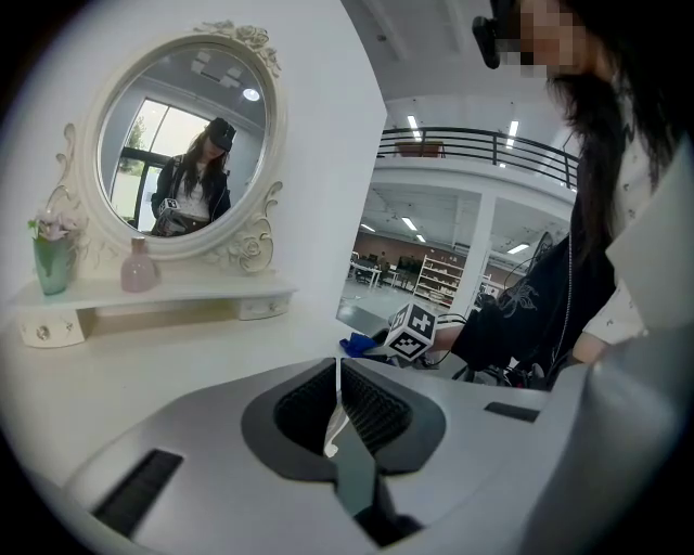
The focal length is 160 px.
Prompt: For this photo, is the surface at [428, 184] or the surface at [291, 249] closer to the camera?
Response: The surface at [291, 249].

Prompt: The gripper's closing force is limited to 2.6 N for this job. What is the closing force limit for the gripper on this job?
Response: The closing force limit is 2.6 N.

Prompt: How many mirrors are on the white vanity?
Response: There is one mirror on the vanity.

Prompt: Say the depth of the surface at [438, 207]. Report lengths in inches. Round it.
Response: Approx. 127 inches.

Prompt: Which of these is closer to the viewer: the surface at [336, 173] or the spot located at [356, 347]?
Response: The spot located at [356, 347].

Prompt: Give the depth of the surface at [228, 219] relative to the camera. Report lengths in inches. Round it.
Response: Approx. 15 inches.

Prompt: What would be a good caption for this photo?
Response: Gripper at a white vanity with an ornate mirror

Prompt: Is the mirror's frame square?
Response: No, the mirror's frame is rounded.

